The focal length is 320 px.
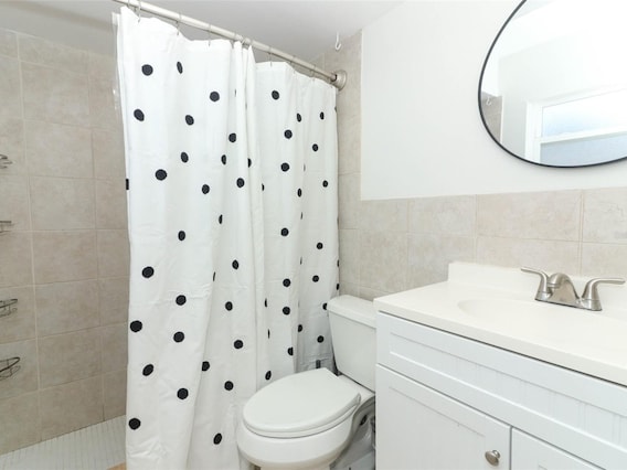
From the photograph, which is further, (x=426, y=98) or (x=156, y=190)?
(x=426, y=98)

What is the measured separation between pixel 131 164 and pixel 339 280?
117 cm

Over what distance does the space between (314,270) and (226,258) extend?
515mm

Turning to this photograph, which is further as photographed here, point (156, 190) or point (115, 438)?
point (115, 438)

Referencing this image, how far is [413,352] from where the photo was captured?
929mm

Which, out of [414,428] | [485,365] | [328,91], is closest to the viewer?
[485,365]

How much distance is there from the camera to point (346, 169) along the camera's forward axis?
174cm

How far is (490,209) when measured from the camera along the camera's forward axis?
46.9 inches

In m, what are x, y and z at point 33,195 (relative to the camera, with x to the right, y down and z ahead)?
(-1.45, -0.20, 1.59)

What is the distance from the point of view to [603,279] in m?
0.91

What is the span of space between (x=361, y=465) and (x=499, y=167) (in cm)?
131

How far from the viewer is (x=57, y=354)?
5.52ft

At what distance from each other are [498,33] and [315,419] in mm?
1506

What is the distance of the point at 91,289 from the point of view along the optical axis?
1.77m

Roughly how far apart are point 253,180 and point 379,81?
79 cm

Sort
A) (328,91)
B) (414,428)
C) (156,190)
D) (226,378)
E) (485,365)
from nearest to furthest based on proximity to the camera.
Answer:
(485,365) → (414,428) → (156,190) → (226,378) → (328,91)

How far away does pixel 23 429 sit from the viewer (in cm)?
161

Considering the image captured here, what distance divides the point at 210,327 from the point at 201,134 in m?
0.79

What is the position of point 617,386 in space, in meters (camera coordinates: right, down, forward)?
(0.55, 0.27, 0.60)

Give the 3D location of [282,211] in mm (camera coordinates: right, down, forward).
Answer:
(-150, -112, 1494)

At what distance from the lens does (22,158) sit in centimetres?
156

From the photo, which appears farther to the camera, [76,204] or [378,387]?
[76,204]

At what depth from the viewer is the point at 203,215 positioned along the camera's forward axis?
4.02 feet
